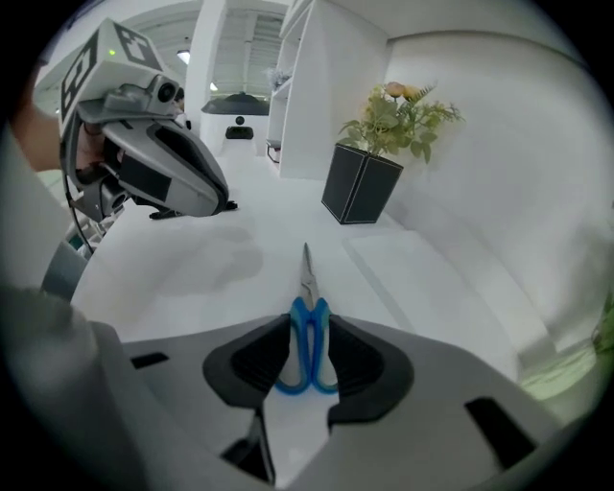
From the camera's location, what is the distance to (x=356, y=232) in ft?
0.774

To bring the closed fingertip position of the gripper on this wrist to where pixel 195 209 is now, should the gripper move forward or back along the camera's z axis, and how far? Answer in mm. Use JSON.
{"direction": "back", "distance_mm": 22}

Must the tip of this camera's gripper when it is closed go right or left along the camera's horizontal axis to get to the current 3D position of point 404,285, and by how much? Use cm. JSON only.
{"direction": "right", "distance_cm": 11.8}

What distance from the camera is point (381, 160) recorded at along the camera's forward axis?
0.586 feet

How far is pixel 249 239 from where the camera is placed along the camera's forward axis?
180 millimetres

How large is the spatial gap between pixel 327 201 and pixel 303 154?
189mm

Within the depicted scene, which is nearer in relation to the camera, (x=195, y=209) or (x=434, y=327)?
(x=195, y=209)

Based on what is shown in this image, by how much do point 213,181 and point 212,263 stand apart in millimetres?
91

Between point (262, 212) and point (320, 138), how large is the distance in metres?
0.278

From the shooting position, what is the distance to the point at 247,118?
0.662 metres

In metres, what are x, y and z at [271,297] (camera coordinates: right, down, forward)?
(-0.036, 0.048, 0.129)

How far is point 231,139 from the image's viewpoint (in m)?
0.699

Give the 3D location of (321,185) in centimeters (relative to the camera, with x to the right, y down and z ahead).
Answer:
(3.3, -16.7, 38.0)

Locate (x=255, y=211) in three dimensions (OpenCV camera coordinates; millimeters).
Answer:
(-91, -58, 230)

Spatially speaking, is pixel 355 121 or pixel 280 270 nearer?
pixel 280 270

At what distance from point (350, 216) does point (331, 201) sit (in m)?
0.048

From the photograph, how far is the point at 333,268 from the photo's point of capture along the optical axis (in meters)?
0.169

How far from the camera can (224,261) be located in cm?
14.7

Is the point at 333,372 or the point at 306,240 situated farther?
the point at 306,240

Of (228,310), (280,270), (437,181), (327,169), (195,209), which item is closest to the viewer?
(195,209)

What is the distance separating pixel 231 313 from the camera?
11.0cm

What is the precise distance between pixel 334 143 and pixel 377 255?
1.149 feet

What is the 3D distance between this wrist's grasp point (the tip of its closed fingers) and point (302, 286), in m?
0.039

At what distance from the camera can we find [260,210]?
0.769 ft

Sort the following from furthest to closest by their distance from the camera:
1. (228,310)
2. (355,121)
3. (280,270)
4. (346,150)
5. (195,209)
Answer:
(355,121) → (346,150) → (280,270) → (228,310) → (195,209)

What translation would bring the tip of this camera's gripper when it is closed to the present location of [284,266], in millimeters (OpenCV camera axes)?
(-21, -31, 52)

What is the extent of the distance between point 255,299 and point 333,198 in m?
0.208
